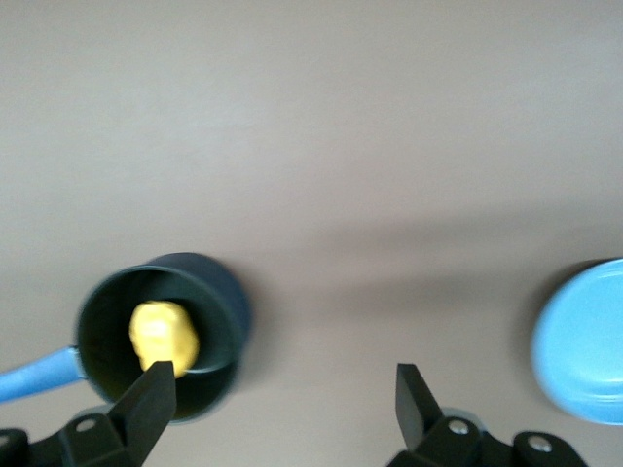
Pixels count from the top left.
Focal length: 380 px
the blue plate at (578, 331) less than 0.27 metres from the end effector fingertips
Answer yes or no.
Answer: no
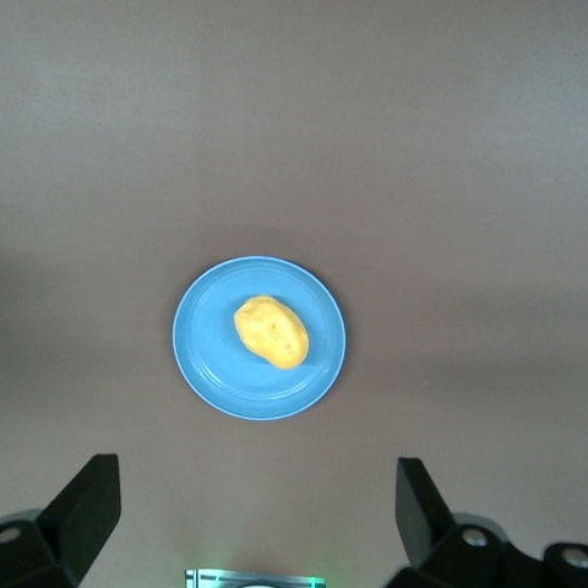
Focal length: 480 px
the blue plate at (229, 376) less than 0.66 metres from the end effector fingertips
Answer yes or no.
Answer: yes
